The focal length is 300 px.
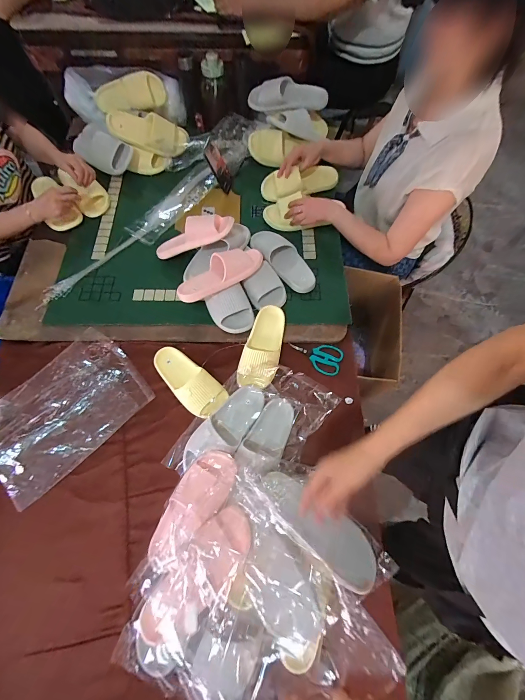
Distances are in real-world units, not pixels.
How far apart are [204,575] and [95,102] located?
1.552 metres

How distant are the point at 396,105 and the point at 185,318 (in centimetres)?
97.3

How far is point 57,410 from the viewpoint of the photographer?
76.7 centimetres

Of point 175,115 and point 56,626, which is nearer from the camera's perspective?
point 56,626

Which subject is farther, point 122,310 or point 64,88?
point 64,88

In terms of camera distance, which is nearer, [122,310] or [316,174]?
[122,310]

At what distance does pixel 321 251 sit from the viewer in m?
0.986

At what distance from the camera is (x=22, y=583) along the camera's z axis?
2.170 feet

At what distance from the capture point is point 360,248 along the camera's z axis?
3.084 feet

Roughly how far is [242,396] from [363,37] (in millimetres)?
1450

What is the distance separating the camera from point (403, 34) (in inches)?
47.56

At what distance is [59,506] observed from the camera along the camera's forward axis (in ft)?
2.343

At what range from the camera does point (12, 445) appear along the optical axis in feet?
2.406

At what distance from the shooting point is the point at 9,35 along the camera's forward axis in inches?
41.78

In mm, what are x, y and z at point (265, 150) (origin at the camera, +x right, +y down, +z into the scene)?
(12, -718, 1083)

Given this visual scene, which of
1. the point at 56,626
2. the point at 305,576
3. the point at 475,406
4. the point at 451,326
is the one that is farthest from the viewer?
the point at 451,326

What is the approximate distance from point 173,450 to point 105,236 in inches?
29.74

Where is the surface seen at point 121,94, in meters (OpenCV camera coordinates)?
(-0.515, -0.936, 1.102)

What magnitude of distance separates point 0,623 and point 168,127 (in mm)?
1470

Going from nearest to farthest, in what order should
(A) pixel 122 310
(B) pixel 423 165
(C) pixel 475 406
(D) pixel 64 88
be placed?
(C) pixel 475 406, (B) pixel 423 165, (A) pixel 122 310, (D) pixel 64 88

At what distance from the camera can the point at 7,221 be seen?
95.3cm

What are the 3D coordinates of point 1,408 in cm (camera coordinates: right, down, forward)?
(-65.2, 14.6, 75.2)

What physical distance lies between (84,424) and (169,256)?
52.8cm
